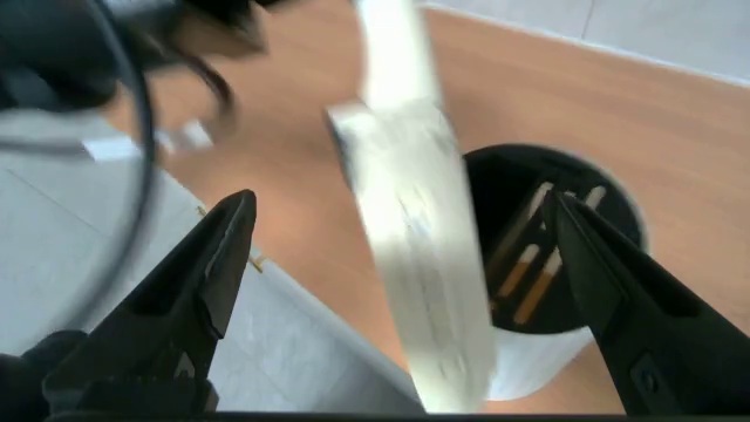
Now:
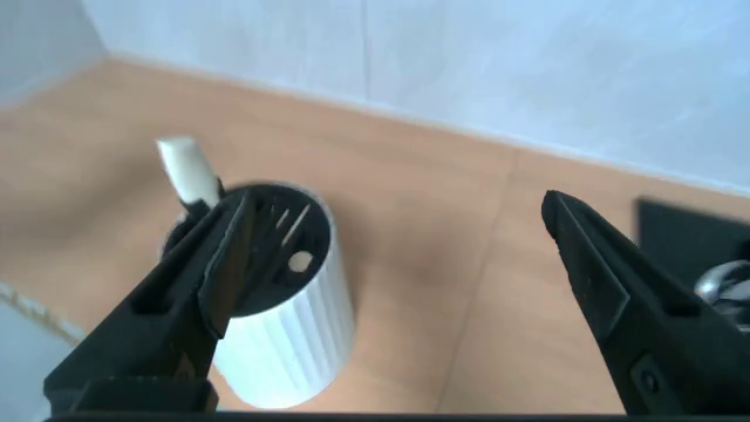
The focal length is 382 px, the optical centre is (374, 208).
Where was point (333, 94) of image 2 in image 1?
[536, 19]
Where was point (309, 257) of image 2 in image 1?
hidden
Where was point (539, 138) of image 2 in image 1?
out of view
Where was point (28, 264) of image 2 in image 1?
[220, 187]
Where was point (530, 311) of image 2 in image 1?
out of view
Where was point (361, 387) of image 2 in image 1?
[579, 399]
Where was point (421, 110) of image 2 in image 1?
[666, 45]
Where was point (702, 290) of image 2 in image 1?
out of view
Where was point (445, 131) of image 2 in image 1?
[695, 76]
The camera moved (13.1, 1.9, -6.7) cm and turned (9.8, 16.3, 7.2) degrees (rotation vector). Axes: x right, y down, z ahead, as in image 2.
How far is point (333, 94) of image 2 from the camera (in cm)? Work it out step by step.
Same point in image 1: (536, 19)
Lens distortion: small
With the camera's turn undone = (536, 19) rotated by (-9.8, -16.3, -7.2) degrees = (395, 94)
Disparity in x = 395 - 333 = 62 px
Pixels from centre = 395 - 374 = 21 px
Depth = (focal length × move right - pixels from centre × move ahead) / disparity = (382 × 13.1 - 21 × (-6.7)) / 62 = (5004.2 - (-140.7)) / 62 = 5144.9 / 62 = 83.0 cm
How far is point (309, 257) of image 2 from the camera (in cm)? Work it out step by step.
Same point in image 1: hidden, so can't triangulate
Depth ≈ 33.2 cm
